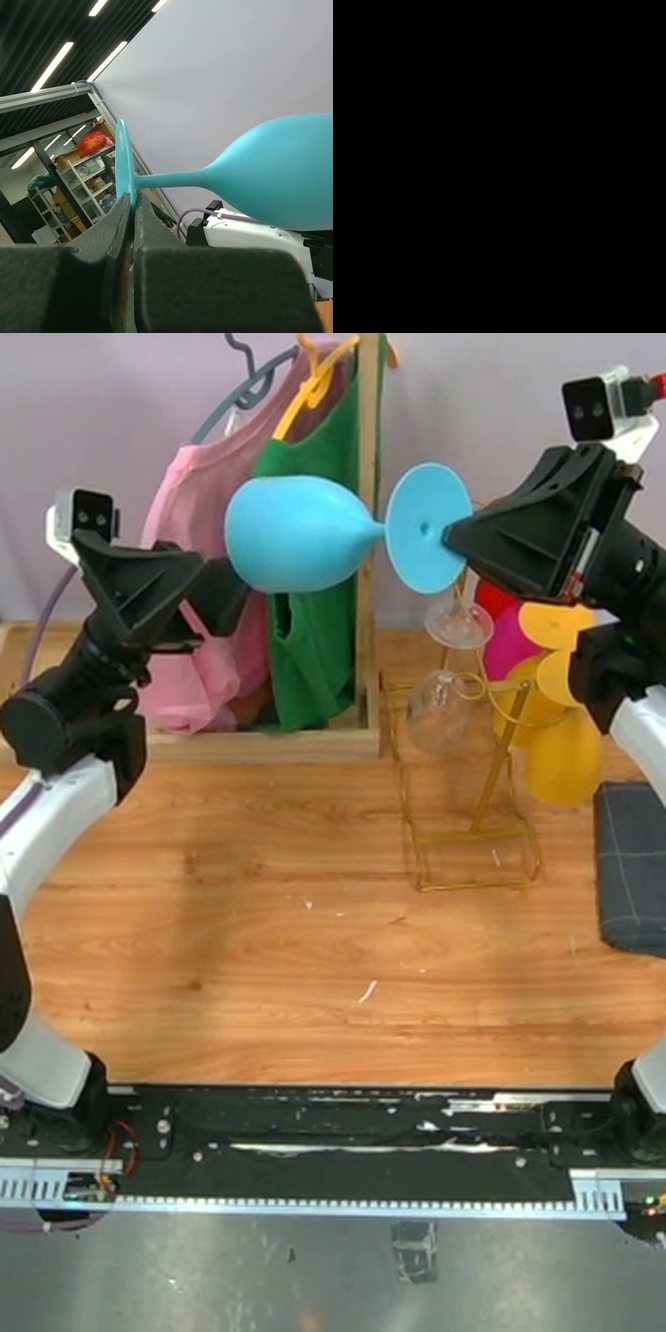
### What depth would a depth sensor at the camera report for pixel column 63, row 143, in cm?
462.2

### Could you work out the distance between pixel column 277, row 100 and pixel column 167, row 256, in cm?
75.1

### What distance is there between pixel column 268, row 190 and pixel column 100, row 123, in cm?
494.2

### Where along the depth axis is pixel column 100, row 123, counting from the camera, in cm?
486.0

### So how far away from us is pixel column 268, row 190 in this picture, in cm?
15.4

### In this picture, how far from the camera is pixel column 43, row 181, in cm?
449.7

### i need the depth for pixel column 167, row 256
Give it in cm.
3.3

